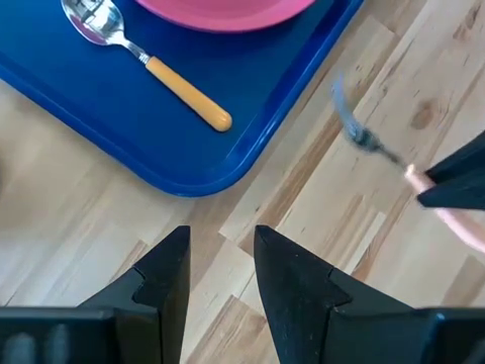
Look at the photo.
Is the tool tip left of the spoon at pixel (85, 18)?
No
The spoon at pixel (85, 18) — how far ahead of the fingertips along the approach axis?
23.4 cm
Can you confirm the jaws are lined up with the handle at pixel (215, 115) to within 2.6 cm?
Yes
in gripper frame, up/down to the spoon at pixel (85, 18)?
Up by 9.7 cm
